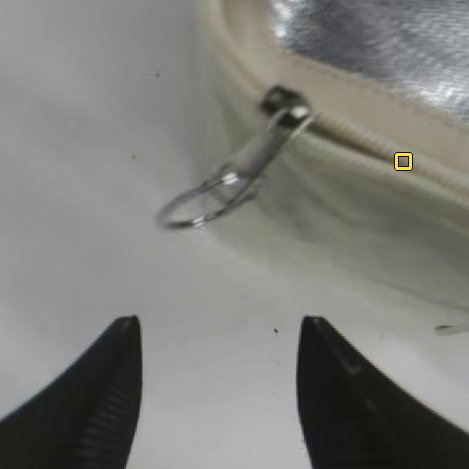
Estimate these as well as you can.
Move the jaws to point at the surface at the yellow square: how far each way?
right by 1.6 in and up by 1.9 in
